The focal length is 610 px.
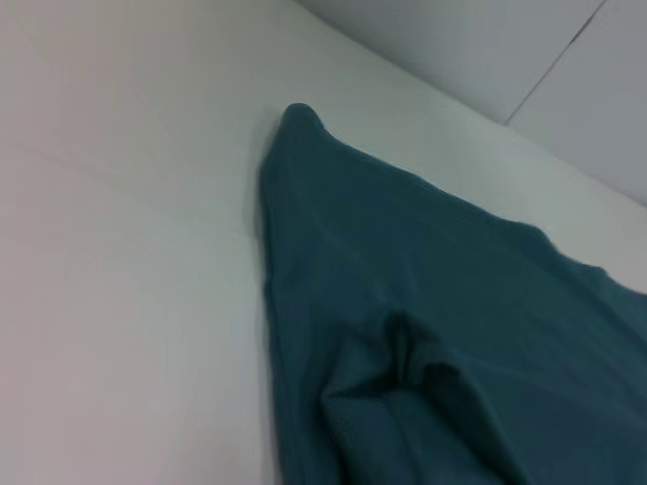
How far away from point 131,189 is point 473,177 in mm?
453

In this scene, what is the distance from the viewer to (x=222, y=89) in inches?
19.33

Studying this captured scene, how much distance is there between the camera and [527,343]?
1.455 ft

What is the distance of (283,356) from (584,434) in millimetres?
217

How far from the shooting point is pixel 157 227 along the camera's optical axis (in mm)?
314

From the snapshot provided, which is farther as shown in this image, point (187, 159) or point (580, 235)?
point (580, 235)

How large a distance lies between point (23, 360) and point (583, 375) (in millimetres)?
381

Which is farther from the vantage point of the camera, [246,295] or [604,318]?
[604,318]

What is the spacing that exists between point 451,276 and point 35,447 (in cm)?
32.8

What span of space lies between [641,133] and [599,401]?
75.2 cm

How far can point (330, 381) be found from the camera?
29.5cm

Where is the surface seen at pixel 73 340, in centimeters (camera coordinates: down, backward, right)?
(3.5, -23.5, -9.2)

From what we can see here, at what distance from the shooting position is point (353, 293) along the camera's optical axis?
36.7cm

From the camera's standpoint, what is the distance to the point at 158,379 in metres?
0.24

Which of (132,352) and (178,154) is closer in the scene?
(132,352)

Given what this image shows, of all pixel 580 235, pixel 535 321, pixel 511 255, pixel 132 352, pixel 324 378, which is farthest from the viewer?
pixel 580 235

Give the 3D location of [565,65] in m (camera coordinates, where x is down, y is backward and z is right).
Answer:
(-0.273, -0.933, 0.373)

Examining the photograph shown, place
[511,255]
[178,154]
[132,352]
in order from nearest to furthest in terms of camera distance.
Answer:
[132,352] < [178,154] < [511,255]

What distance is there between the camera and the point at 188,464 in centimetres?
22.1

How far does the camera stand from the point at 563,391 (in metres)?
0.42

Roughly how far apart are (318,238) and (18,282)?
0.625 feet

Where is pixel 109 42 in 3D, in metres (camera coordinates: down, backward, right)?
(-0.146, -0.443, -0.148)

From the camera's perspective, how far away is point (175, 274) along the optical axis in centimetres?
29.5
